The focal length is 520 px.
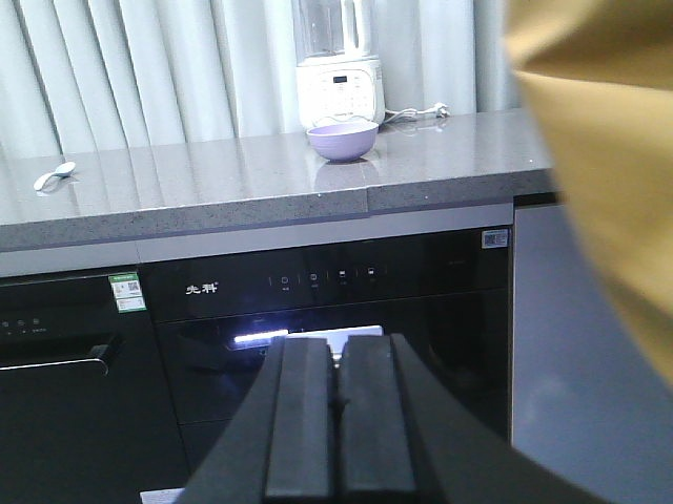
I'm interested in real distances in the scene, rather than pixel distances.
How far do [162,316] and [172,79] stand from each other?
75.3 cm

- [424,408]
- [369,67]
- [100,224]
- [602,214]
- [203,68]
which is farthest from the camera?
[203,68]

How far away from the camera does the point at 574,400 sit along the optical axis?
3.067 feet

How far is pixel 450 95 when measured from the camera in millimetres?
1377

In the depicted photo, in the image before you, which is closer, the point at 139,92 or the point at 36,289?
the point at 36,289

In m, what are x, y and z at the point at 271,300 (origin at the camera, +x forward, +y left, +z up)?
(0.867, 0.104, -0.109)

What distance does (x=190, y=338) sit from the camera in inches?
34.87

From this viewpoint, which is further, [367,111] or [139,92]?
[139,92]

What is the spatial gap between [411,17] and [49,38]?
0.910 metres

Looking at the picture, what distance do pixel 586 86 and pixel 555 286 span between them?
0.750 metres

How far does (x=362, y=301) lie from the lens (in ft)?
2.858

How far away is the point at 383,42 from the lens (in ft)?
4.377

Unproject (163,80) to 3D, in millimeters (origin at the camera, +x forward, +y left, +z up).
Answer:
(1354, 441, 403)

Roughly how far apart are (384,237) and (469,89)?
0.710m

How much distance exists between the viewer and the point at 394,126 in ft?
4.255

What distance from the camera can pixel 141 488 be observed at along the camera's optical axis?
98.6cm

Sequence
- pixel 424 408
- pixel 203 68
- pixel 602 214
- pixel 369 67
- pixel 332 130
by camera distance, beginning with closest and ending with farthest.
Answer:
pixel 424 408 → pixel 602 214 → pixel 332 130 → pixel 369 67 → pixel 203 68

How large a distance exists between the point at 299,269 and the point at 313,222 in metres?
0.087

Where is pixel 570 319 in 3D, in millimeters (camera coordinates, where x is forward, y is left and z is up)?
(881, -397, -142)

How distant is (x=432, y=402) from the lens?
0.286 ft

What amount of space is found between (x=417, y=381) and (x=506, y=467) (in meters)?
0.025

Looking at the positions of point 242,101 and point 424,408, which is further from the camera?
point 242,101

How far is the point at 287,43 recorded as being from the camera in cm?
132.0
